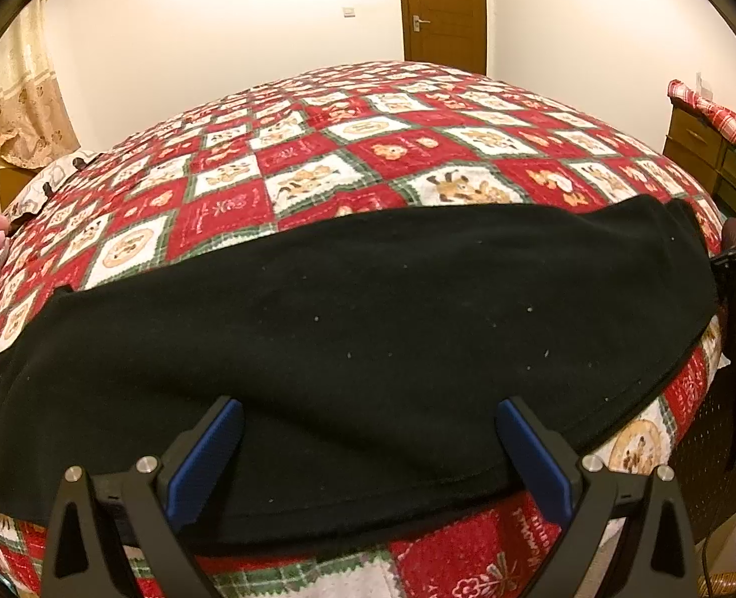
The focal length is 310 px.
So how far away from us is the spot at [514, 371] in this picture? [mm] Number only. 107
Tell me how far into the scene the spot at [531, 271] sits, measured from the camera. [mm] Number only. 138
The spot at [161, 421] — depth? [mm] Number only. 97
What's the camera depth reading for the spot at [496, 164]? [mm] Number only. 233
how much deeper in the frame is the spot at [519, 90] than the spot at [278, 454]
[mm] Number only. 489
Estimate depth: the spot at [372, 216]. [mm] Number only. 169
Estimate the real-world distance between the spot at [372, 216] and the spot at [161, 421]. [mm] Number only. 148
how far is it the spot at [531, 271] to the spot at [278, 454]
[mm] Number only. 139
